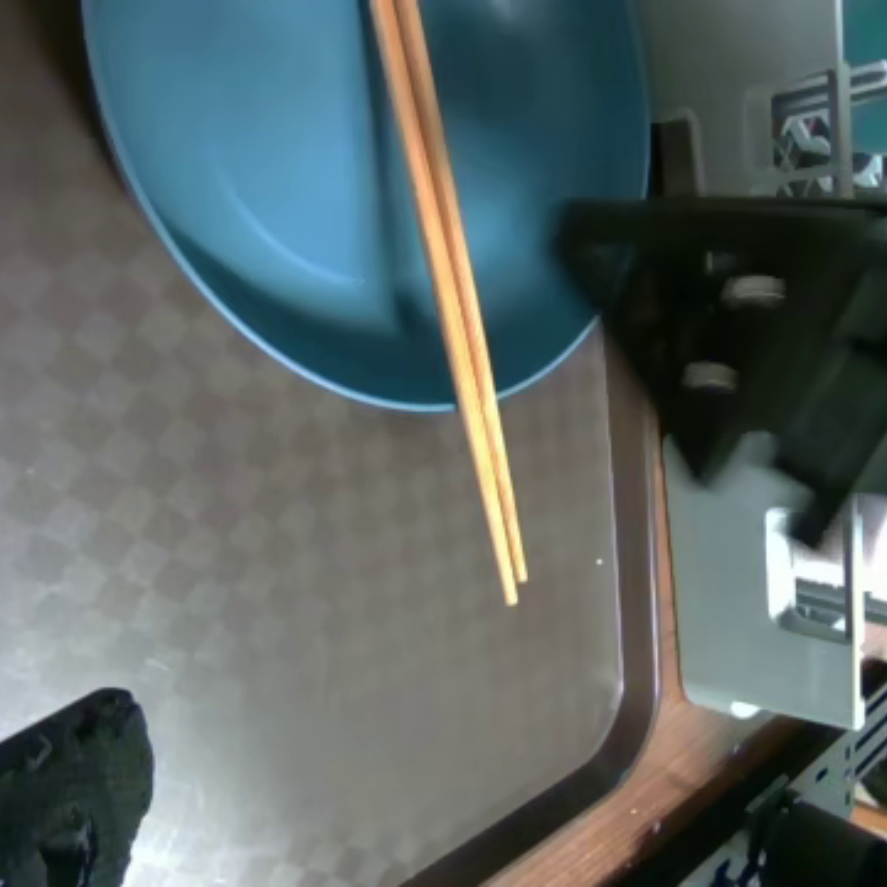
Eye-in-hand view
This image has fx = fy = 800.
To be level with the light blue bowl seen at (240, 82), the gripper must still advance 206 mm.
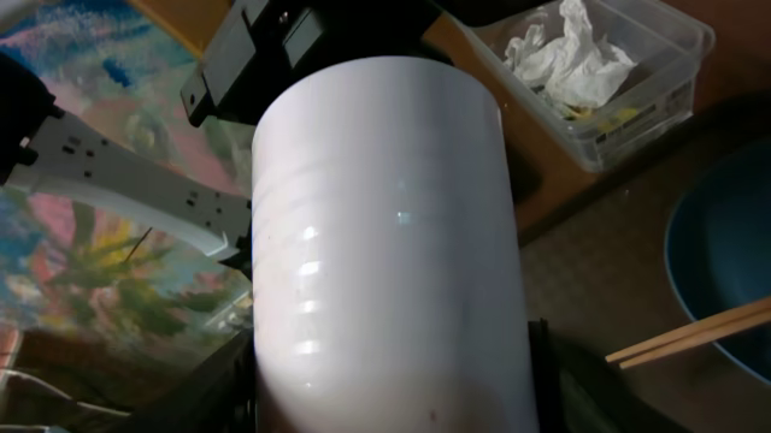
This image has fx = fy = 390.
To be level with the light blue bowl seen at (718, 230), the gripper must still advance 211 mm.
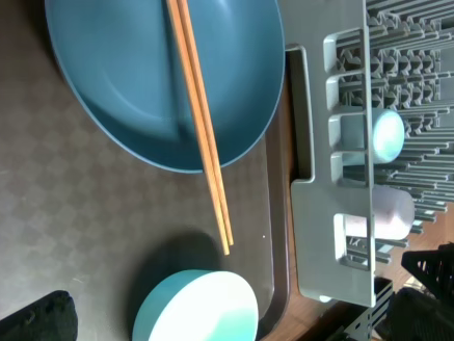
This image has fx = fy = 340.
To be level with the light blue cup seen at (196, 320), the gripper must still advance 170 mm.
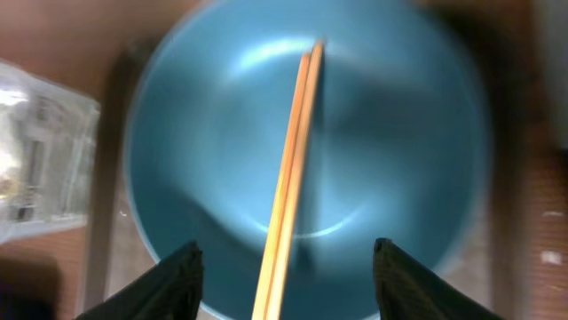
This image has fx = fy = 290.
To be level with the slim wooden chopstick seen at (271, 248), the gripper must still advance 49 mm.
